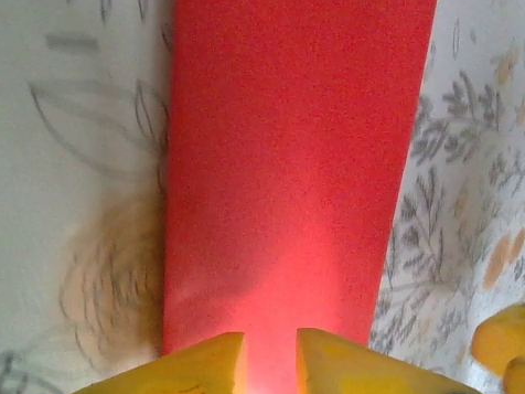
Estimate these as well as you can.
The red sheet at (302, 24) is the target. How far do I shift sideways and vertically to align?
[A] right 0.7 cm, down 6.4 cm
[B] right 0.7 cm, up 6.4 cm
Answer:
B
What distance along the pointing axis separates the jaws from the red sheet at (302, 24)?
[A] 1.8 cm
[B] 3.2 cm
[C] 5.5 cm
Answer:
B
